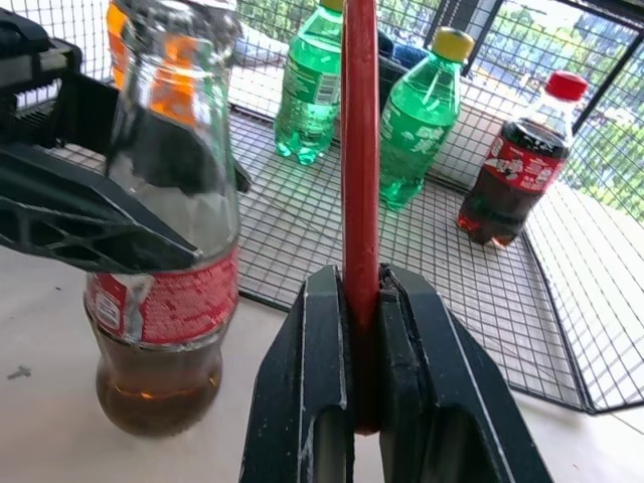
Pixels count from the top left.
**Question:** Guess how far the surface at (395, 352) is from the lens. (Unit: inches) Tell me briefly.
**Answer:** Seen from the camera, the surface at (395, 352) lies at a depth of 2.6 in.

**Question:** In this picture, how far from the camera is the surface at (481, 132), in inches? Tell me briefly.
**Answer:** Relative to the camera, the surface at (481, 132) sits at a depth of 17.2 in.

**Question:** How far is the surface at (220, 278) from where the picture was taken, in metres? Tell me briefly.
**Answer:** The surface at (220, 278) sits 0.149 m from the camera.

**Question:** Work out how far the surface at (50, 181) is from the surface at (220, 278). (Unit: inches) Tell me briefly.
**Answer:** The real-world distance between the surface at (50, 181) and the surface at (220, 278) is approximately 2.5 in.

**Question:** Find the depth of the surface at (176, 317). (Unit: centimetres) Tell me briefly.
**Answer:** From where the picture was taken, the surface at (176, 317) is about 14.3 cm away.

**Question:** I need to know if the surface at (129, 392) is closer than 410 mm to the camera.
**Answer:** yes

